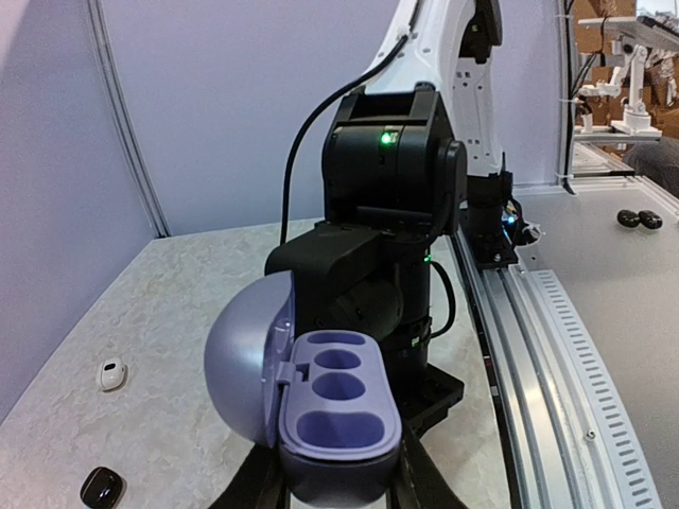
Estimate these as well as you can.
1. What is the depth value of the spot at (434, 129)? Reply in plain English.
The spot at (434, 129) lies at roughly 18.7 cm from the camera.
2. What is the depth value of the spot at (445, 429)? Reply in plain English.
The spot at (445, 429) lies at roughly 31.1 cm from the camera.
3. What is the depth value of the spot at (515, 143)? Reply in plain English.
The spot at (515, 143) lies at roughly 69.9 cm from the camera.
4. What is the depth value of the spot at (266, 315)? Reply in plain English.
The spot at (266, 315) lies at roughly 7.6 cm from the camera.
